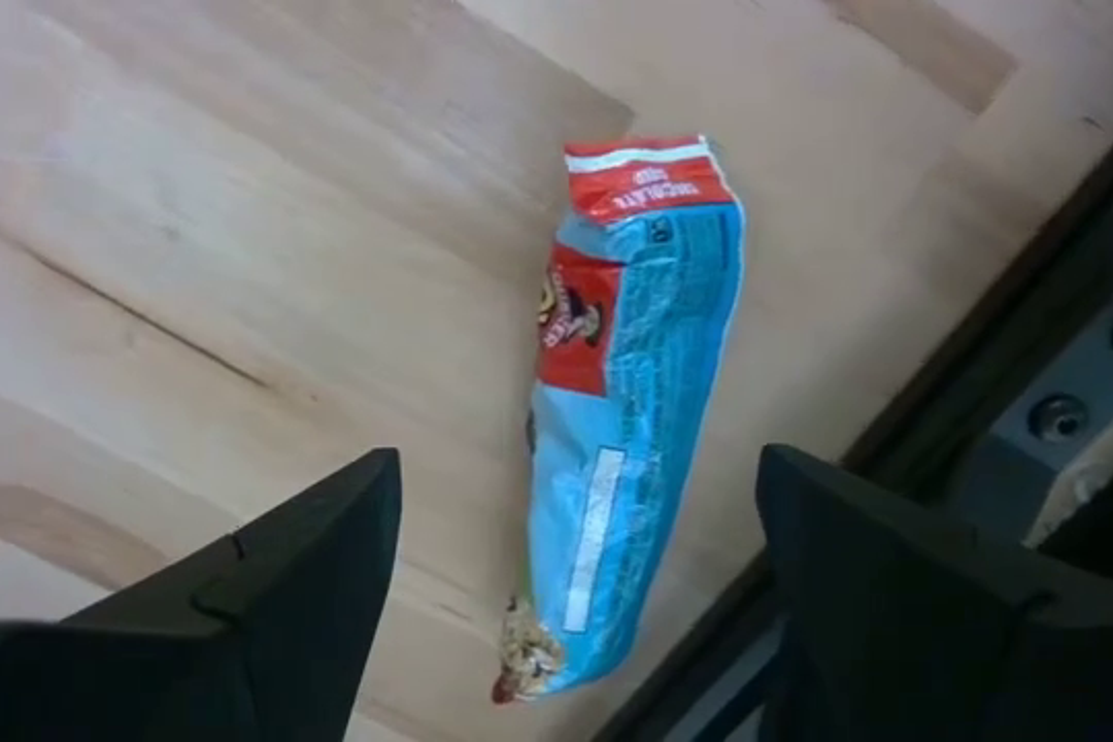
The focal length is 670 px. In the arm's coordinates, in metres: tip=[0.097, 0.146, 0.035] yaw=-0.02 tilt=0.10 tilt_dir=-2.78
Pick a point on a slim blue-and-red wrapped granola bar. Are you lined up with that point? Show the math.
Slim blue-and-red wrapped granola bar: at (623, 402)
Where the gripper would land: (596, 414)
Error right in the image ~ 0.006 m
Error up in the image ~ 0.002 m
Image right, in the arm's axes = (cos(yaw), sin(yaw)) = (cos(-0.02), sin(-0.02)) = (1.000, -0.020)
Image up, in the arm's axes = (-sin(yaw), cos(yaw)) = (0.020, 1.000)
Move = error right * image right + error up * image up = 0.006 * (1.000, -0.020) + 0.002 * (0.020, 1.000) = (0.006, 0.002) m
New position = tip + move = (0.097, 0.146) + (0.006, 0.002) = (0.103, 0.148) m
Distance to move = sqrt(0.006**2 + 0.002**2) = 0.006 m
Lined up (within 0.02 m)? 0.006 < 0.02, so yes
